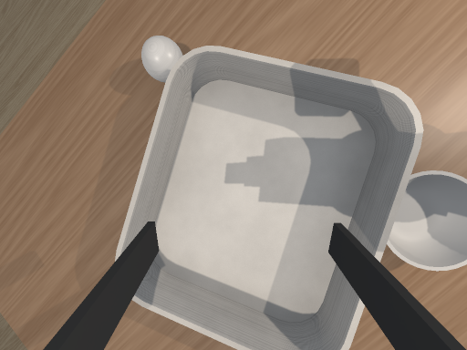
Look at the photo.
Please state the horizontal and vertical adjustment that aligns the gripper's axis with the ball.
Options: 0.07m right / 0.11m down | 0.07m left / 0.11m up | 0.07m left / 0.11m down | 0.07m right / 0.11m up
0.07m left / 0.11m up
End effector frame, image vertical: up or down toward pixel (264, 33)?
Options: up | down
up
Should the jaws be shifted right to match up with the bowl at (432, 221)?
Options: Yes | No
Yes
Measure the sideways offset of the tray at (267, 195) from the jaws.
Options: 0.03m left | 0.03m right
0.03m right
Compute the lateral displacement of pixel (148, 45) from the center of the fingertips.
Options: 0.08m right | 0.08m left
0.08m left
